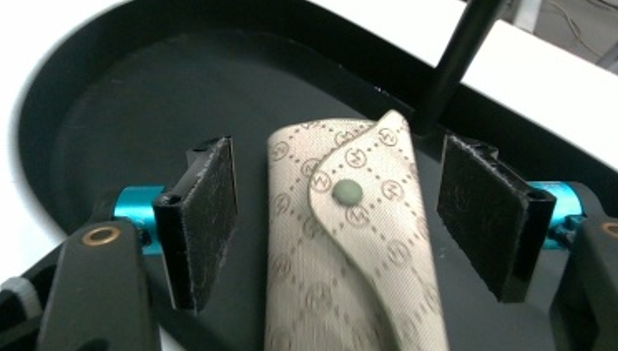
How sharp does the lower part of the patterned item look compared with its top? Blurrier than the top
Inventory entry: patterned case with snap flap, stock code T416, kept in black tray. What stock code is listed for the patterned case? The stock code listed is T416.
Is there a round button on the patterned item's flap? Yes, there is a round greenish button on the flap.
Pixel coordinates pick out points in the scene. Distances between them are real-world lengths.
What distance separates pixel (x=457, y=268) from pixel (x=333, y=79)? 11 centimeters
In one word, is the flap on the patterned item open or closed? Closed
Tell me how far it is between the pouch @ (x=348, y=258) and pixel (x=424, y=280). 3 centimeters
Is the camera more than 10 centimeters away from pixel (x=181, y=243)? No
